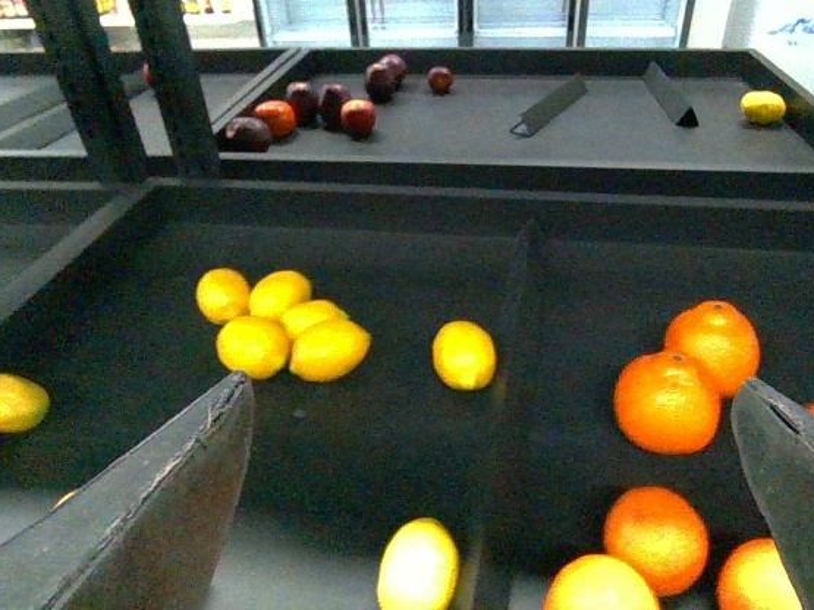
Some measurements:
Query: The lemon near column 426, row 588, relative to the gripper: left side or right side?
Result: Hmm, left.
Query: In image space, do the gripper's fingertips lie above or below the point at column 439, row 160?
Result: The gripper's fingertips appear below the point at column 439, row 160 in the picture.
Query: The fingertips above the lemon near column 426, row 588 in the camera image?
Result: Yes.
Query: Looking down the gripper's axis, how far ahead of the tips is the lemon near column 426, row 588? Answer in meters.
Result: 0.170 meters ahead.
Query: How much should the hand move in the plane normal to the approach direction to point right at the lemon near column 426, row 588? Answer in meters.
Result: Go 0.022 meters to the left and 0.342 meters down.
